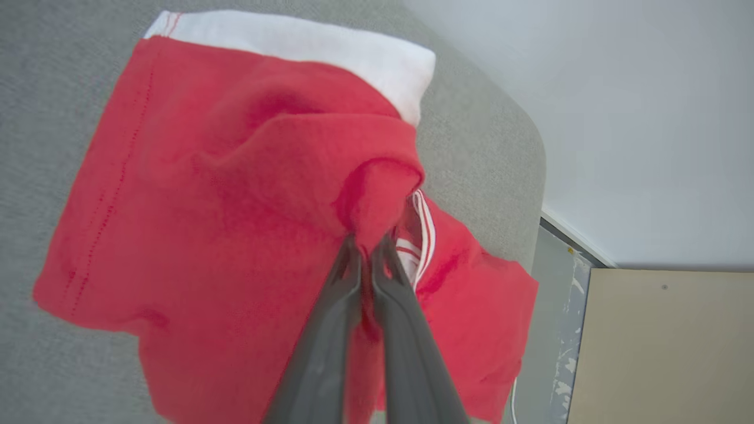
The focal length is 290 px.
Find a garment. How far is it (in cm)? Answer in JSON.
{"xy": [166, 230], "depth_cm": 16.9}
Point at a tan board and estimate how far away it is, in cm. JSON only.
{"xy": [666, 355], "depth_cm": 78.0}
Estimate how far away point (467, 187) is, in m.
0.31
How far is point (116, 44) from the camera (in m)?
0.17
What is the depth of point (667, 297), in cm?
83.0
